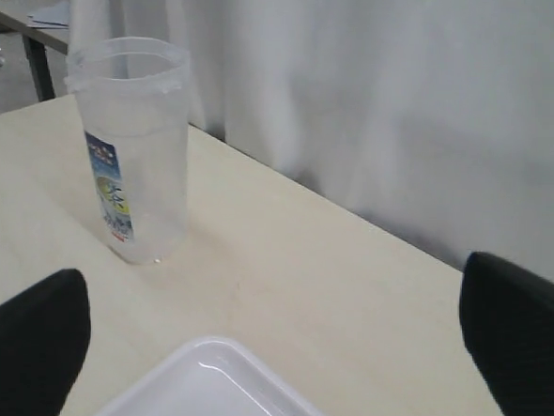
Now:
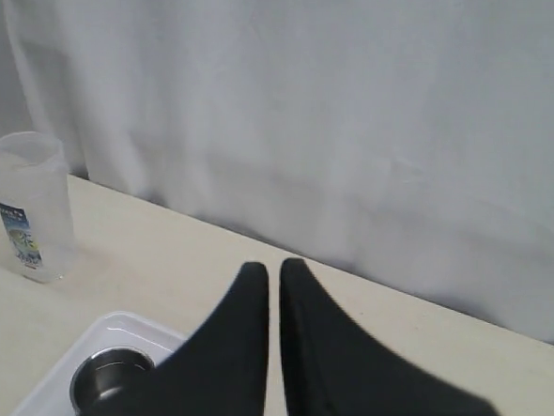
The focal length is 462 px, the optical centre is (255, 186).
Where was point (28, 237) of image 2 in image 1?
[118, 191]
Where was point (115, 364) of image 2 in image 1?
out of view
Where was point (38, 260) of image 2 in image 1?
[127, 229]
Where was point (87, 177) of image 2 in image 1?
[223, 139]
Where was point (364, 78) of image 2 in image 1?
out of view
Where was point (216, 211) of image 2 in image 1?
[394, 214]
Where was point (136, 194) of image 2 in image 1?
[281, 170]
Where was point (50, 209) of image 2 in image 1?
[154, 156]
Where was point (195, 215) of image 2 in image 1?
[359, 212]
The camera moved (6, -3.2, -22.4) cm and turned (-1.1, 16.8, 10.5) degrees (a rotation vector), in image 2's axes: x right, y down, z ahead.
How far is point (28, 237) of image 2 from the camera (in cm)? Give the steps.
In image 1: (118, 191)
Lens distortion: small
With the camera's turn undone = (118, 191) rotated by (1.1, -16.8, -10.5) degrees = (-45, 224)
Disparity in x = -45 - 28 = -73 px
Pixels from centre = -45 - 255 = -300 px
Depth = (focal length · move right - pixels from centre · move ahead) / disparity = (462 · 6 - (-300) · (-22.4)) / (-73) = (2772 - 6720) / (-73) = -3948 / (-73) = 54.1 cm
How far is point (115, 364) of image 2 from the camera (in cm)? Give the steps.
In image 1: out of view, so can't triangulate
Depth by eye ≈ 42.5 cm
